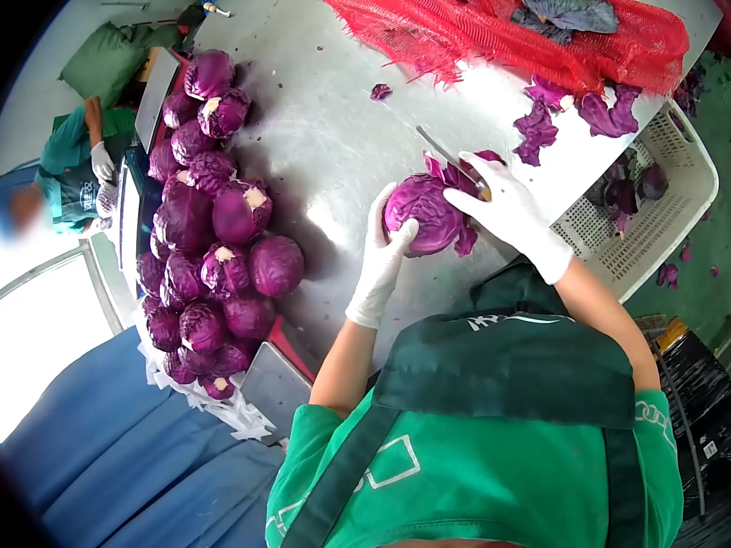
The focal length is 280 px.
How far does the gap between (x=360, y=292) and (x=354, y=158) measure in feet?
0.750

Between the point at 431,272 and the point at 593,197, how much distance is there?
63.9cm

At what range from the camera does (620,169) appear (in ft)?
1.737

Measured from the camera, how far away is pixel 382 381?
241 mm

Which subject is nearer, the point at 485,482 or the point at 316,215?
the point at 485,482

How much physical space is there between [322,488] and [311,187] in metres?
0.465

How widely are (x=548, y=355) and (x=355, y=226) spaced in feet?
1.245

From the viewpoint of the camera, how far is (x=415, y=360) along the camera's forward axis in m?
0.236

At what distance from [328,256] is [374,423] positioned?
1.255 feet

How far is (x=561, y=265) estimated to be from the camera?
26.2cm

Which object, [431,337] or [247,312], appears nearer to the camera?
[431,337]

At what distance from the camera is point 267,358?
539 millimetres

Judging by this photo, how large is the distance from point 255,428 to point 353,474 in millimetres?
873

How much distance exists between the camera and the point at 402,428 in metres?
0.187

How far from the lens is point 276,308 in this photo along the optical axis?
641 millimetres

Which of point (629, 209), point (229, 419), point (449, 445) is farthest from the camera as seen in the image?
point (229, 419)

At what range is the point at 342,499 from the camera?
151 mm

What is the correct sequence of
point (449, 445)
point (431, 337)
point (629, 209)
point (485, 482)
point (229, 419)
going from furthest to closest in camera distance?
point (229, 419)
point (629, 209)
point (431, 337)
point (449, 445)
point (485, 482)

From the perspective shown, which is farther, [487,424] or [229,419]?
[229,419]

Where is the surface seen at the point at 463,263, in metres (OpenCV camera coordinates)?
(0.155, -0.017, 0.427)

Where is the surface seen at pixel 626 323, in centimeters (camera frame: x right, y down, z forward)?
(27.4, 5.3, 19.8)

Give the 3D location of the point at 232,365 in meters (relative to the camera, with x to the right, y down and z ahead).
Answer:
(-0.335, 0.222, 0.614)

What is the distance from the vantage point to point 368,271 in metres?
0.362
